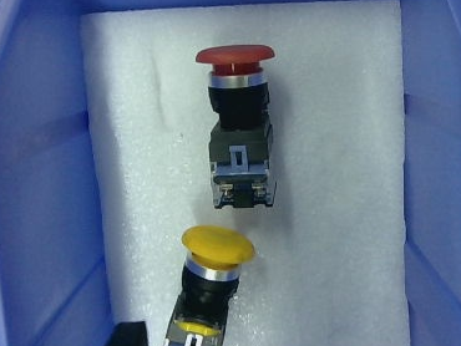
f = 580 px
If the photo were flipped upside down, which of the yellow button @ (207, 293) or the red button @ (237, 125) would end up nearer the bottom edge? the red button
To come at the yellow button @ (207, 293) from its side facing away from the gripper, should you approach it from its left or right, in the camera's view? left
